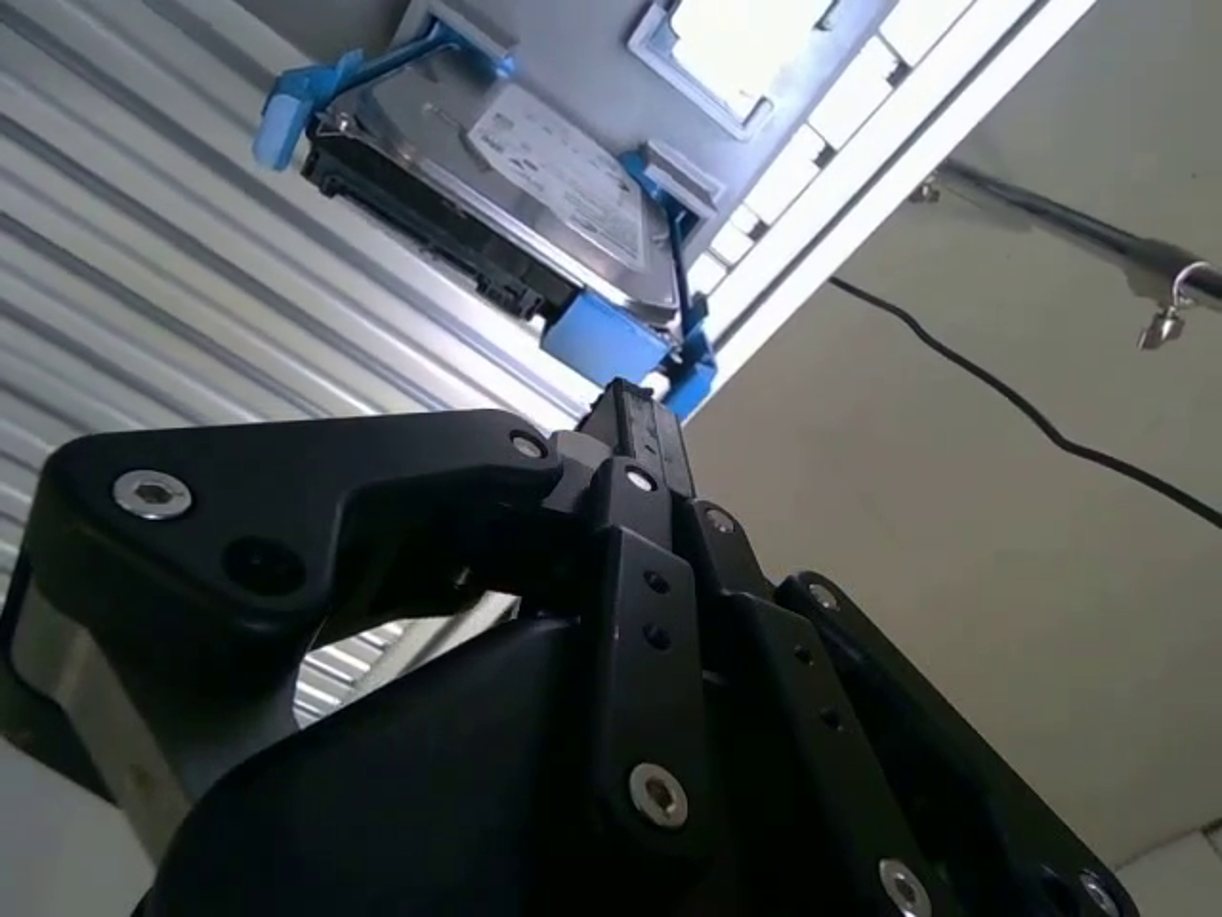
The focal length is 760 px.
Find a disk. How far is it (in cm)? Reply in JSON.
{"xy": [556, 182], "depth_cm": 21.6}
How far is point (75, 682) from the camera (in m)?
0.071
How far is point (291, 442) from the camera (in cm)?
8.7
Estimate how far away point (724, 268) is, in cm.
33.9
